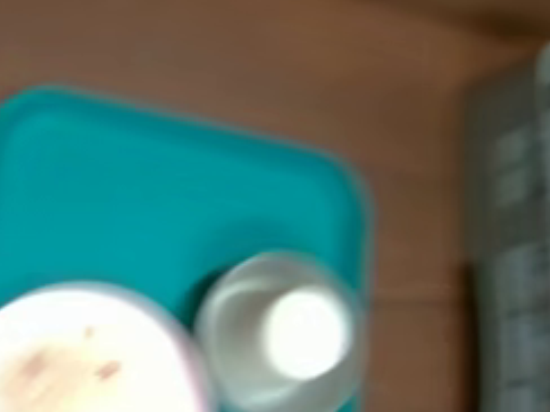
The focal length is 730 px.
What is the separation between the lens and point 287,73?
633 mm

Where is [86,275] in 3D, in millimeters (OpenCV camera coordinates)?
(-135, 50, 507)

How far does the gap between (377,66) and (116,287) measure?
0.317 m

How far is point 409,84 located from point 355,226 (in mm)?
151

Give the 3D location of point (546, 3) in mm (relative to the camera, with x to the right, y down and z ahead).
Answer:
(230, -176, 694)

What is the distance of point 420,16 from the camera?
2.348 ft

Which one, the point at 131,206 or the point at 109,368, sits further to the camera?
the point at 131,206

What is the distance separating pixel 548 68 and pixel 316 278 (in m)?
0.256

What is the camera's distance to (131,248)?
52.9 cm

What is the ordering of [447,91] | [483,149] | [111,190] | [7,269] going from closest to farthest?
[7,269], [111,190], [483,149], [447,91]

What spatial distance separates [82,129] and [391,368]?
12.14 inches

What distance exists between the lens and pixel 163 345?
1.673 feet

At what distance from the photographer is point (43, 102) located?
0.519 metres

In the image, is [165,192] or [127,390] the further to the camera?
[165,192]

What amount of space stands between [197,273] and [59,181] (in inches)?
4.84

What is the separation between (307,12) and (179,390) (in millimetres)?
346

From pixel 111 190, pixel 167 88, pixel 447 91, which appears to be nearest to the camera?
pixel 111 190

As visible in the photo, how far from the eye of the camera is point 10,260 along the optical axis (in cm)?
48.5

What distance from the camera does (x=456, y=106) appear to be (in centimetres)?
70.7

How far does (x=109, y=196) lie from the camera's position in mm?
530

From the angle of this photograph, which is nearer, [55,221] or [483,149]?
[55,221]

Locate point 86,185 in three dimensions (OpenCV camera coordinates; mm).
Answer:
(-139, -15, 524)

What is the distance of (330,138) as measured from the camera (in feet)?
2.086
